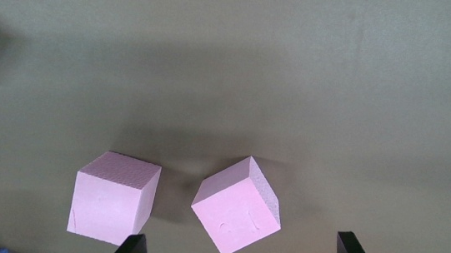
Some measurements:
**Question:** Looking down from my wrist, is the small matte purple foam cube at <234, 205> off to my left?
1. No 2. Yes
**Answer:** 2.

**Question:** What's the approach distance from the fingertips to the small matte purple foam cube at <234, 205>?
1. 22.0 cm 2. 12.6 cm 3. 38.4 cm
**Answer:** 2.

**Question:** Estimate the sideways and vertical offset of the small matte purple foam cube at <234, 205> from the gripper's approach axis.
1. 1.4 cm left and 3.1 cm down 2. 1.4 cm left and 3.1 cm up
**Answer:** 1.

